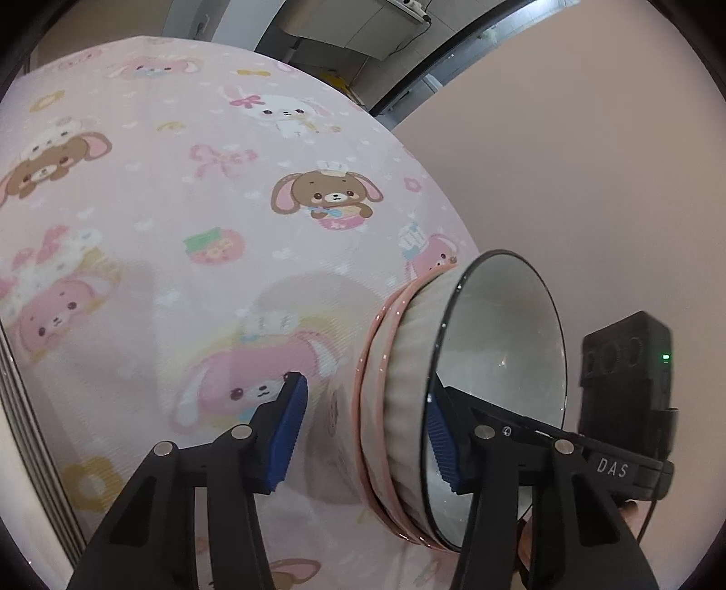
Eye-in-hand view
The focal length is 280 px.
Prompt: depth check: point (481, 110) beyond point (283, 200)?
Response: yes

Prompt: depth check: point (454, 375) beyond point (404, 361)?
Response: yes

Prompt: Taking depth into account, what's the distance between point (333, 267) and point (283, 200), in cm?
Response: A straight line from point (333, 267) to point (283, 200) would be 5.3 cm long.

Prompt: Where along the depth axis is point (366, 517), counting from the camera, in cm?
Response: In this image, the depth of point (366, 517) is roughly 12.6 cm.

